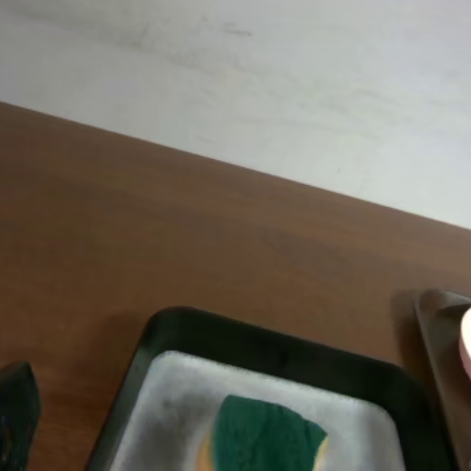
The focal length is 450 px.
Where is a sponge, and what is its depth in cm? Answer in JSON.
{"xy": [263, 438], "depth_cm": 24.0}
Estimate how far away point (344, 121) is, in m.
0.593
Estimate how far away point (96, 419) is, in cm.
25.8
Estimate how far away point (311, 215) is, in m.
0.560
